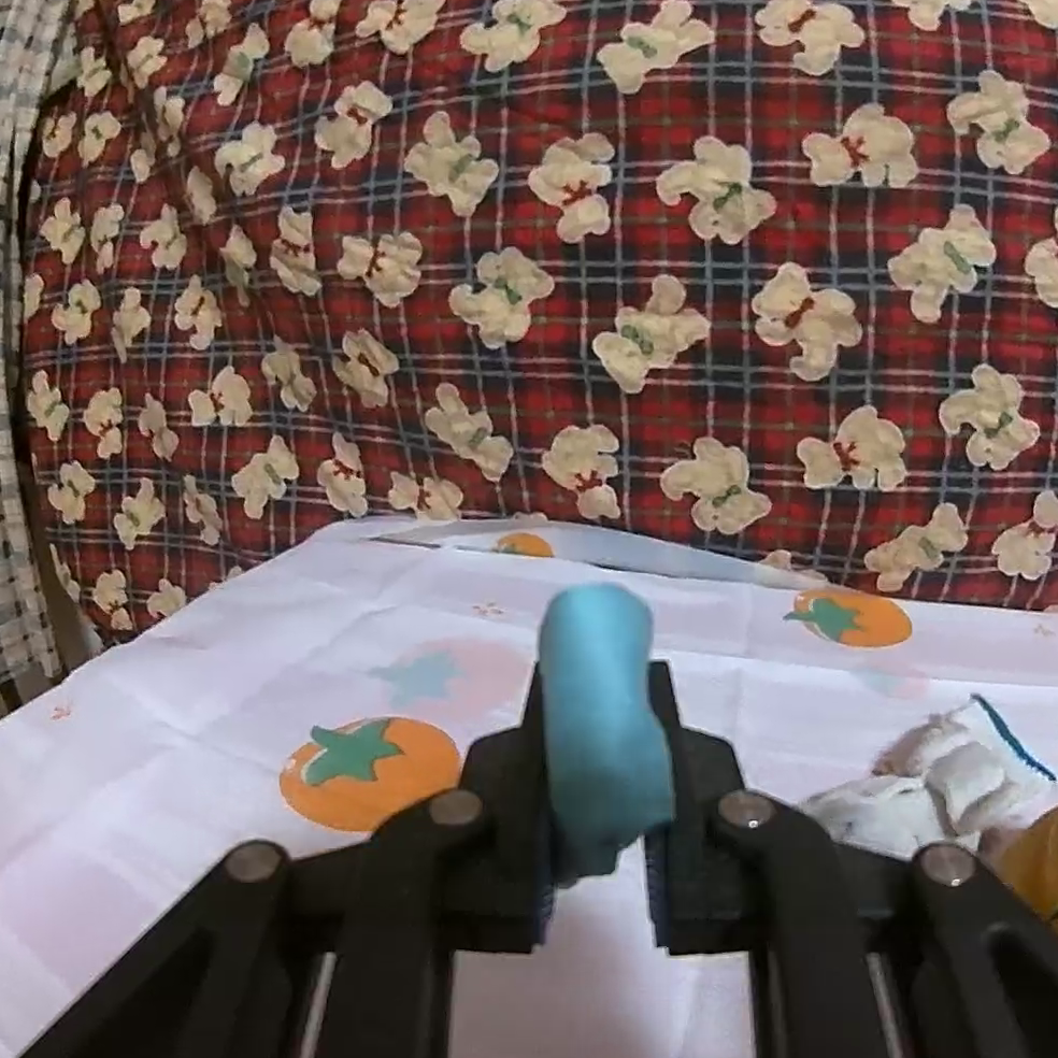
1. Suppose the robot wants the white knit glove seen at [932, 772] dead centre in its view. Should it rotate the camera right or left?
right
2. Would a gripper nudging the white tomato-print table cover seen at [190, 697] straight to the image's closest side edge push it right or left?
left
